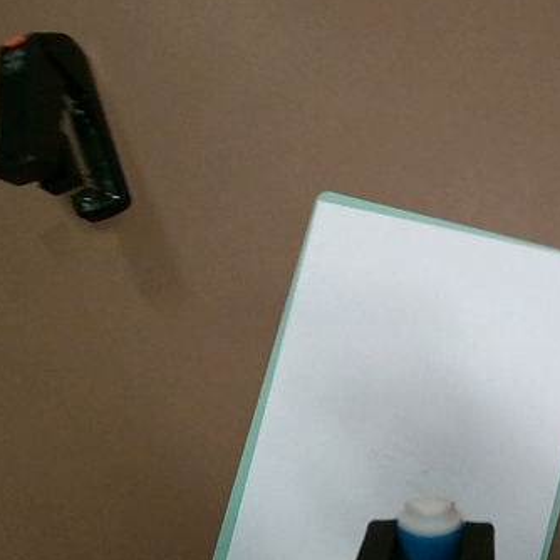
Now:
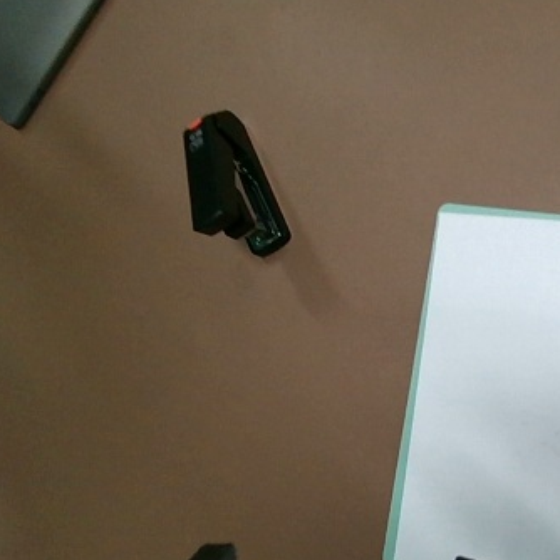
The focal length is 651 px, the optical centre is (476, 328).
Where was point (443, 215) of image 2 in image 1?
[322, 204]
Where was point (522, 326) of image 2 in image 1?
[399, 344]
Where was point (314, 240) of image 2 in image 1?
[160, 212]
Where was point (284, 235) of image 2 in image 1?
[122, 200]
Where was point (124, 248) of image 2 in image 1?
out of view
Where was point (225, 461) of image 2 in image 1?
[9, 469]
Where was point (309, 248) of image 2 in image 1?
[153, 221]
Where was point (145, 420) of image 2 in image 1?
out of view
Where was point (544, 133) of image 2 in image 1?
[450, 128]
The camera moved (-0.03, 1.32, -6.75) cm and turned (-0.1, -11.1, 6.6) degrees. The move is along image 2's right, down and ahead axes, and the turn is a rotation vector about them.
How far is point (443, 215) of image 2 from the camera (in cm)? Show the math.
Match in image 1: (322, 204)
Lens distortion: small
Corrected for the turn = (322, 204) rotated by (0.1, 11.1, -6.6) degrees = (438, 217)
Shift in x = 438 - 443 = -5 px, too small to triangulate
Estimated depth ~ 54.4 cm
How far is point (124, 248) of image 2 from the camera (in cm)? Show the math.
Match in image 1: out of view, so can't triangulate
Estimated depth ~ 64.1 cm
